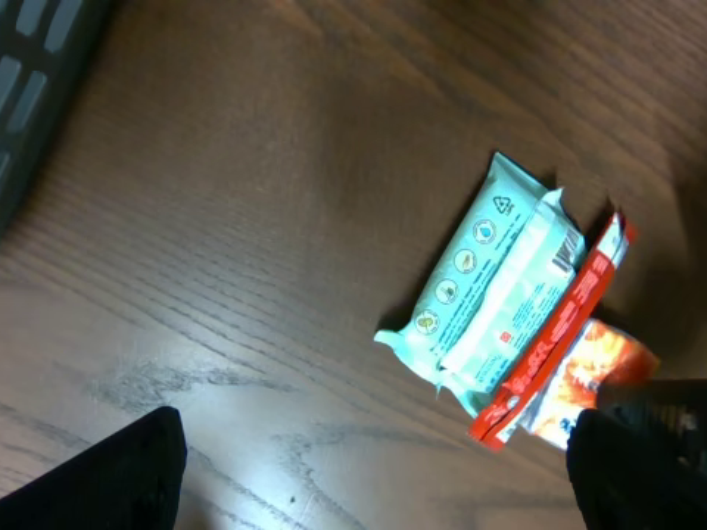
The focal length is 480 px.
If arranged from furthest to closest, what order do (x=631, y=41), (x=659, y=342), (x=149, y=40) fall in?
1. (x=659, y=342)
2. (x=631, y=41)
3. (x=149, y=40)

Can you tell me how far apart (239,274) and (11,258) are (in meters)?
0.116

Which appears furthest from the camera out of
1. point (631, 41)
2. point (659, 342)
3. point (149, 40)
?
point (659, 342)

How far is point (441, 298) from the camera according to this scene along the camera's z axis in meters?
0.249

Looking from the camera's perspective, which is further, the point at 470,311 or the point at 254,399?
the point at 254,399

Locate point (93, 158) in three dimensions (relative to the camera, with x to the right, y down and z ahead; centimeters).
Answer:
(-13.4, -5.5, 25.1)

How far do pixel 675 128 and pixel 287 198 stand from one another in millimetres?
232

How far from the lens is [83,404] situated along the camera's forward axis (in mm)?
263

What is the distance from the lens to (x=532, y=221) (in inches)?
9.87

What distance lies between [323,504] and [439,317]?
13.3 cm

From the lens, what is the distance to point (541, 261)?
0.251 metres

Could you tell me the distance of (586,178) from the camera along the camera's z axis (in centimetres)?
27.4

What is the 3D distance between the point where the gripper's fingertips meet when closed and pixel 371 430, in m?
0.194

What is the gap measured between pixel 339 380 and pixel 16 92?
0.653 ft

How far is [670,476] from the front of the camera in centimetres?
6.5

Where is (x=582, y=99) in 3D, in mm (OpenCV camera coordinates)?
(132, -95, 269)

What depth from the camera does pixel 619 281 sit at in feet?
0.924

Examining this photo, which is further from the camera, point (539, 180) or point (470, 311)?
point (539, 180)

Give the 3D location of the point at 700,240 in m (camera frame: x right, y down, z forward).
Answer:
(0.214, -0.015, 0.283)

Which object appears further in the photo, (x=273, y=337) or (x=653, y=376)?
(x=653, y=376)

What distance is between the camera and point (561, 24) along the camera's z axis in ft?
0.865

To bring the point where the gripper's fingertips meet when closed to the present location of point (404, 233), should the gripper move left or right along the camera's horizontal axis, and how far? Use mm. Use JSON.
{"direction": "right", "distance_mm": 26}

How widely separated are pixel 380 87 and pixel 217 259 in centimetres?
12.9

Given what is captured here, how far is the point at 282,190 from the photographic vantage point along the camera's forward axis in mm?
260

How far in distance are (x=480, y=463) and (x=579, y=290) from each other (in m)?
0.120

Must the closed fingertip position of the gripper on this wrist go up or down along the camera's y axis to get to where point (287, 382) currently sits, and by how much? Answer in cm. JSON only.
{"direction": "down", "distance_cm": 3.2}

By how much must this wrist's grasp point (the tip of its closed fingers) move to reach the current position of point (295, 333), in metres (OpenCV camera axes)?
(-0.035, 0.004, 0.174)
